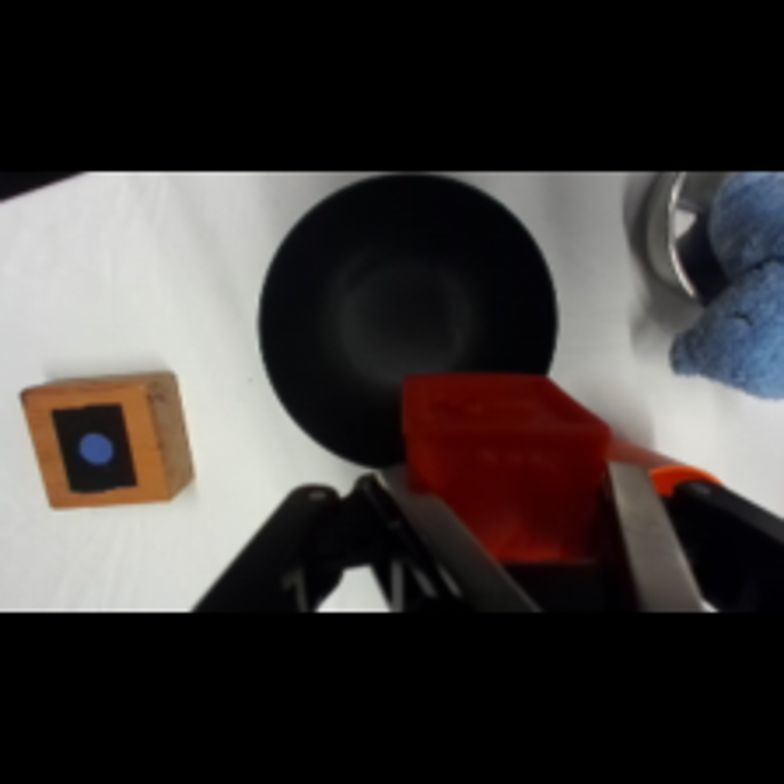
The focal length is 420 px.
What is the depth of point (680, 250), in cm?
29.1
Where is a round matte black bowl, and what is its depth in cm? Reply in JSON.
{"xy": [386, 281], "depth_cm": 29.9}
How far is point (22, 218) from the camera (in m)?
0.29
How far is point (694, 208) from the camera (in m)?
0.29
